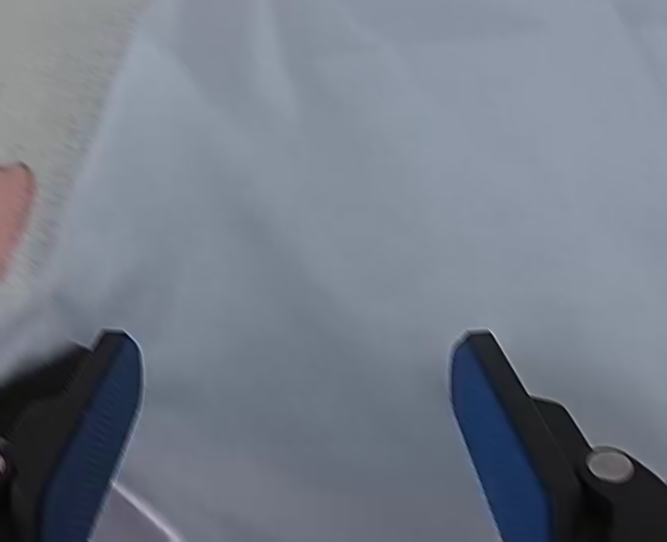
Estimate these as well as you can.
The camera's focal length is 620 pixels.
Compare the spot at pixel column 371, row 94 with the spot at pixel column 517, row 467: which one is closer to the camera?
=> the spot at pixel column 517, row 467
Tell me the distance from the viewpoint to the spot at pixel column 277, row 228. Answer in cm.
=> 17.8 centimeters
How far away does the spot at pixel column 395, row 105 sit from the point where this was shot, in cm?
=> 17.7 centimeters
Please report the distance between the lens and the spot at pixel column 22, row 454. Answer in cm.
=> 7.6 centimeters
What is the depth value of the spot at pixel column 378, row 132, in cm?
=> 17.7 centimeters
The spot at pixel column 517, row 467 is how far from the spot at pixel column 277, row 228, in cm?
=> 11.3 centimeters
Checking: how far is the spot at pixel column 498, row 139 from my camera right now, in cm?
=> 16.8 centimeters
